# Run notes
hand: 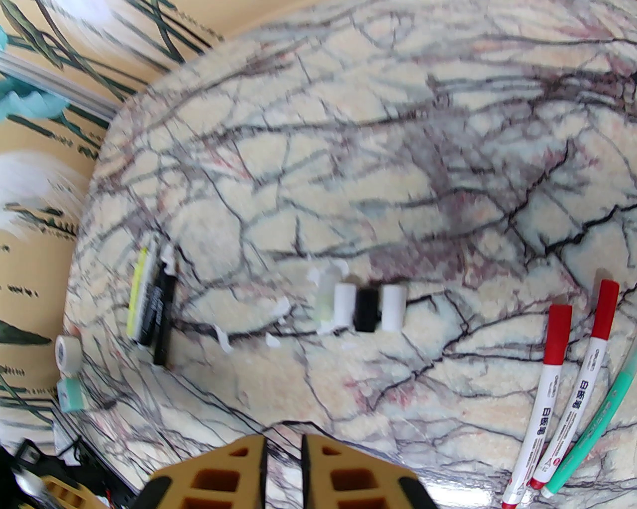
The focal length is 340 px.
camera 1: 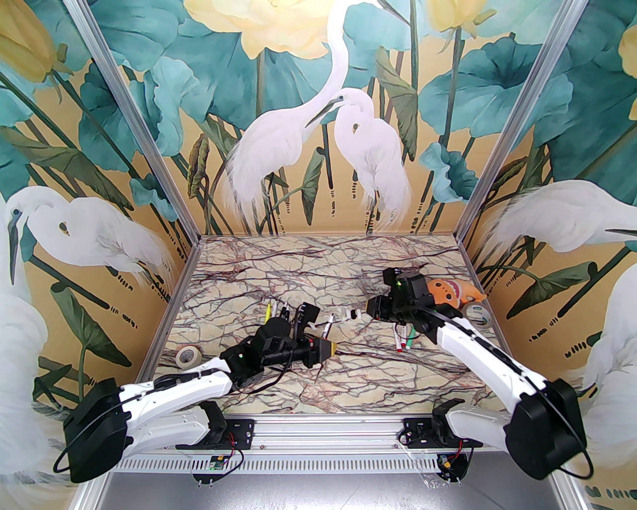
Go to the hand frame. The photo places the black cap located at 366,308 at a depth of 230mm.
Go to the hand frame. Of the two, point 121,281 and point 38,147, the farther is point 38,147.
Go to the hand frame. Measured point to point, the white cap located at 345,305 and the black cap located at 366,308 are 17mm apart.
